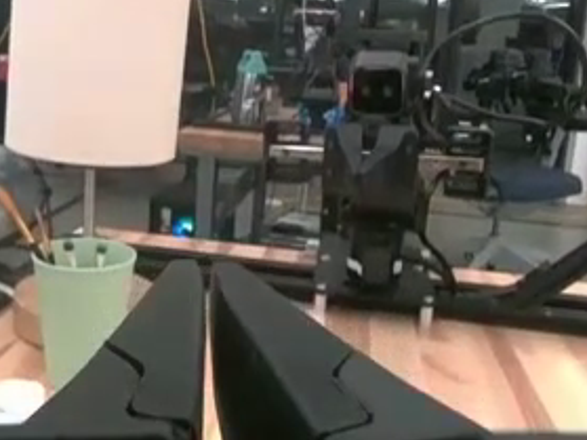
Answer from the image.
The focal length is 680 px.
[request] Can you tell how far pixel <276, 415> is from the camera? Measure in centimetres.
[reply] About 7.2 centimetres.
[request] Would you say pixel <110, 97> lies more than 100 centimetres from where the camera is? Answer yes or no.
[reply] No.
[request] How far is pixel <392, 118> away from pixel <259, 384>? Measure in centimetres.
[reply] About 53.9 centimetres.
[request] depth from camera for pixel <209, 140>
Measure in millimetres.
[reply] About 2076 millimetres.
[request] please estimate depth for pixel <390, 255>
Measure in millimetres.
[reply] About 754 millimetres.
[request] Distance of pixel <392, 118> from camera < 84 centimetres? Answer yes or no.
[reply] Yes.
